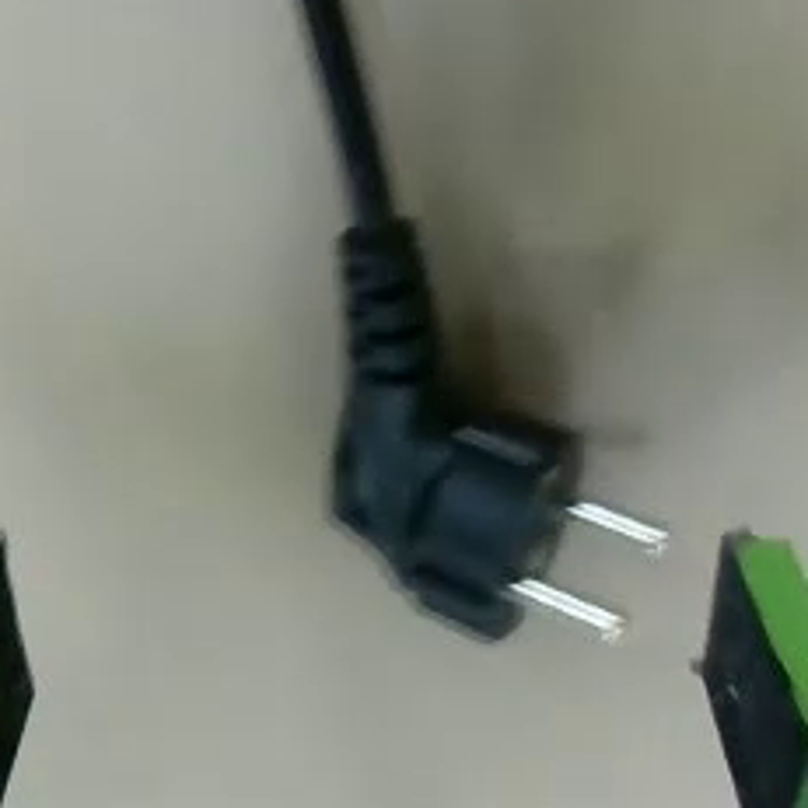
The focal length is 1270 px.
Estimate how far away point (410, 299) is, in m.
0.188
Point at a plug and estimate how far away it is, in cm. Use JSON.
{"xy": [452, 487], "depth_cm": 19.2}
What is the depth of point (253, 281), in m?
0.212
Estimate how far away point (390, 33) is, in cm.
19.6
